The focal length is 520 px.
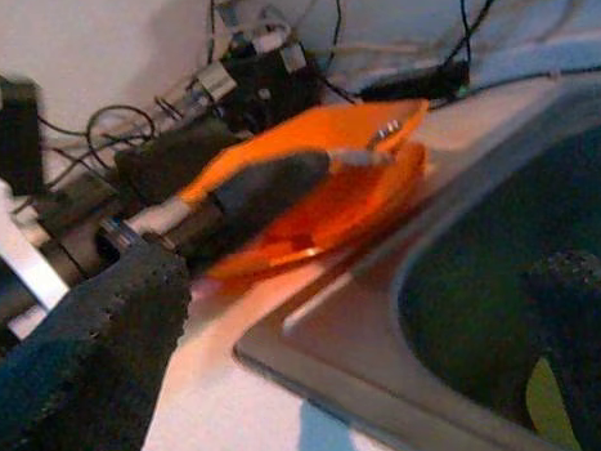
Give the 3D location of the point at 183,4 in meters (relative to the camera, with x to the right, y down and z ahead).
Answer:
(-0.202, -0.384, 0.906)

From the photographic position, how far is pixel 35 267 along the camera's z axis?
0.633 ft

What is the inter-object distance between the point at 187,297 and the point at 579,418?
0.236 feet

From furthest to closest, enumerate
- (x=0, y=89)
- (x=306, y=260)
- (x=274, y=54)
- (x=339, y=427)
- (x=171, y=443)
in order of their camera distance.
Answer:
(x=274, y=54) > (x=306, y=260) > (x=171, y=443) > (x=339, y=427) > (x=0, y=89)

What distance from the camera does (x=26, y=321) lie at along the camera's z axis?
20.2 cm

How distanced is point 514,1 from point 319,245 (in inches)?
14.58

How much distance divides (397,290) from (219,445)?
128mm

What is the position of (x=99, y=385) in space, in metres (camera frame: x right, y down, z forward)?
(-0.026, 0.021, 0.068)

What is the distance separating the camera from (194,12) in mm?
918

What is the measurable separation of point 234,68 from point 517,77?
422 mm

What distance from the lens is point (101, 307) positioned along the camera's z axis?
7.4cm

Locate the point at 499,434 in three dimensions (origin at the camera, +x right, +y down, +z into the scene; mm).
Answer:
(73, 76, 183)

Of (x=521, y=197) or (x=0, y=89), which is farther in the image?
(x=521, y=197)

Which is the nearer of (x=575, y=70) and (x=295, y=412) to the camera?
(x=295, y=412)

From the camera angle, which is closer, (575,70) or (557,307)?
(557,307)

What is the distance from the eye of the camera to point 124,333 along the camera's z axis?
0.075m

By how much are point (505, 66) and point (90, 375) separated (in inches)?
23.77

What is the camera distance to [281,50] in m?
0.773

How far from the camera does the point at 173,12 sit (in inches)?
35.33

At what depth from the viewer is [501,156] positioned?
1.354 ft

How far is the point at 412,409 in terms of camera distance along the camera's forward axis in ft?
0.681

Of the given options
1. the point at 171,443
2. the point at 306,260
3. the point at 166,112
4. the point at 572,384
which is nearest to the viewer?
the point at 572,384

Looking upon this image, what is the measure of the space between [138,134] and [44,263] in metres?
0.710
